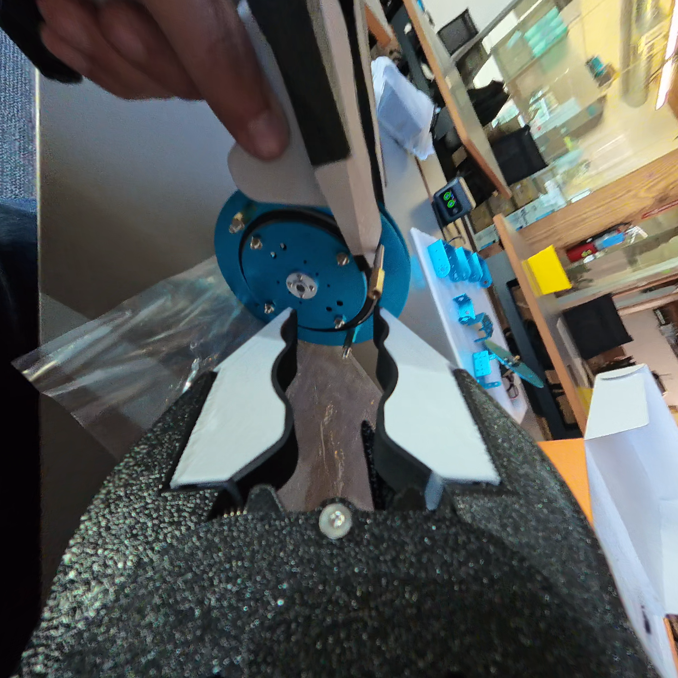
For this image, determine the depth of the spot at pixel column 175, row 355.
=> Roughly 16.7 centimetres
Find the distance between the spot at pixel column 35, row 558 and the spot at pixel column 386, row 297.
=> Roughly 19.2 centimetres
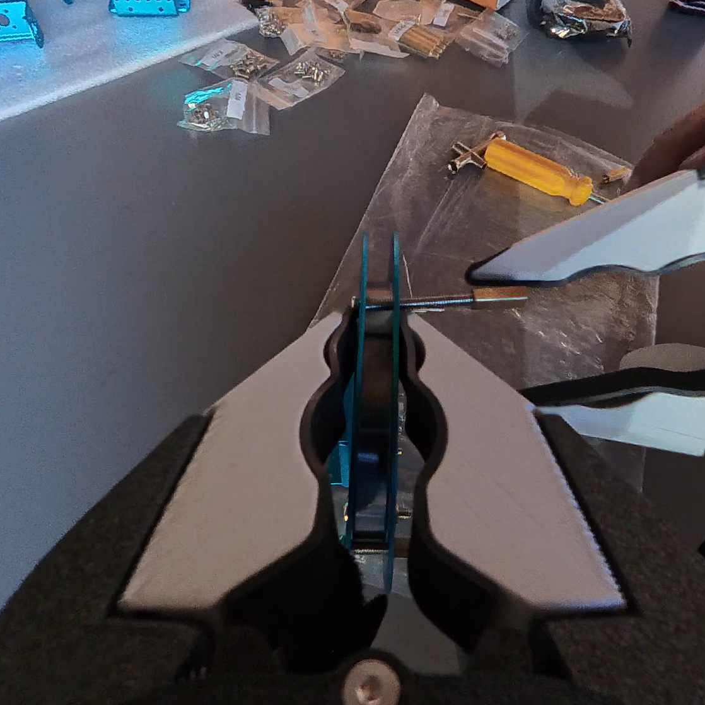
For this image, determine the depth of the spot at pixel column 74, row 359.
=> Roughly 25.5 centimetres
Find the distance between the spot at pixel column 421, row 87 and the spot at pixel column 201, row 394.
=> Roughly 27.1 centimetres
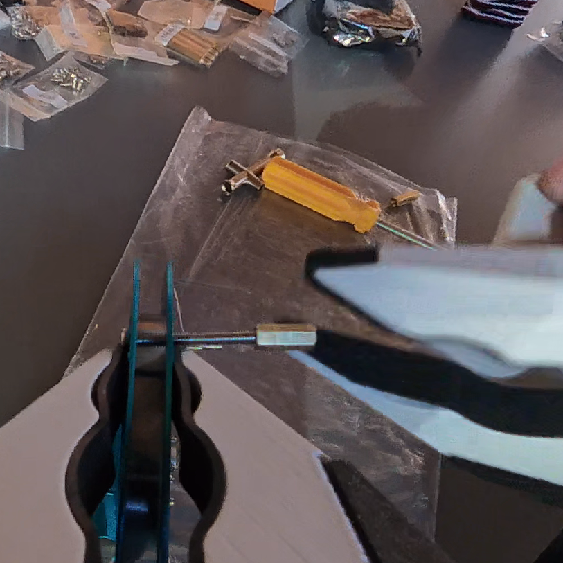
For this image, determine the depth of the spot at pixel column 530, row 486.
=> Roughly 18.3 centimetres
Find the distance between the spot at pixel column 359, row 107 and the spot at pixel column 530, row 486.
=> Roughly 30.5 centimetres
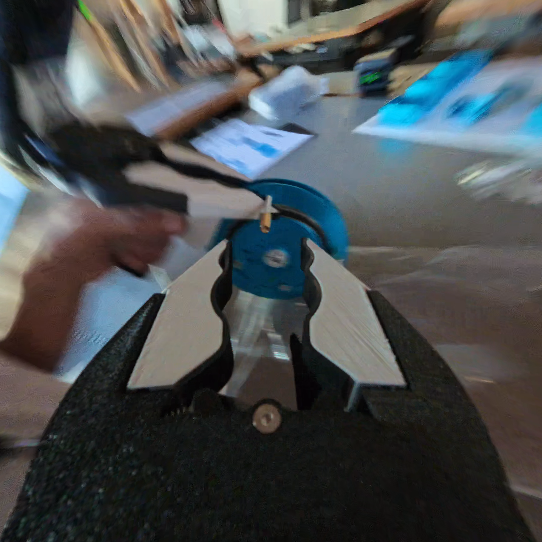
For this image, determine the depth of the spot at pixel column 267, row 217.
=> Roughly 15.5 centimetres
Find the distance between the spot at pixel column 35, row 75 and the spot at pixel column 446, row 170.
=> Roughly 39.5 centimetres
